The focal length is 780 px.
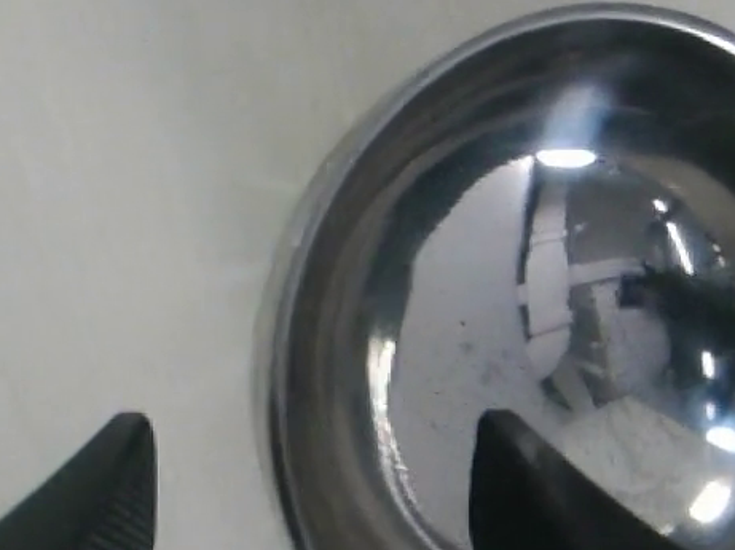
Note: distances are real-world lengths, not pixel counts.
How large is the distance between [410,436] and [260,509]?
4.1 cm

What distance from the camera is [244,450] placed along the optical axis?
18.7 cm

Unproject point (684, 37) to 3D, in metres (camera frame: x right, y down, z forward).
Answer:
(0.060, -0.045, 0.154)

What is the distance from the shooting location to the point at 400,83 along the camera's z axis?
0.203m

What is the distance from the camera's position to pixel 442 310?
0.201m

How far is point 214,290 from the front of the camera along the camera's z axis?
0.184 metres

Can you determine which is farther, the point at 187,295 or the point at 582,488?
the point at 187,295

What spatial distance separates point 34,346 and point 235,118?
2.73 inches

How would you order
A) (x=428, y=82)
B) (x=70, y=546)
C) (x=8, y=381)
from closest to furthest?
(x=70, y=546) < (x=428, y=82) < (x=8, y=381)

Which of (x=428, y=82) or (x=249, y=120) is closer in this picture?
(x=428, y=82)

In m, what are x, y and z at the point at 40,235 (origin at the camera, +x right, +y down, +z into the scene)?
(-0.072, -0.009, 0.170)

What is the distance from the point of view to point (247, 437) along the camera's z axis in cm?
18.7

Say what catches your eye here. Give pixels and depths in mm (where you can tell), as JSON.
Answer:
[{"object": "table", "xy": [10, 149], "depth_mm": 168}, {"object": "ribbed steel bowl", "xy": [568, 353]}]

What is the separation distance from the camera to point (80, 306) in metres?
0.174

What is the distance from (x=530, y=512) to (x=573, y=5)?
0.546 feet

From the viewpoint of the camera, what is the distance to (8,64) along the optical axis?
0.168m

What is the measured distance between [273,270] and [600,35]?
8.9 cm

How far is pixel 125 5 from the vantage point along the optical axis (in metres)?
0.177
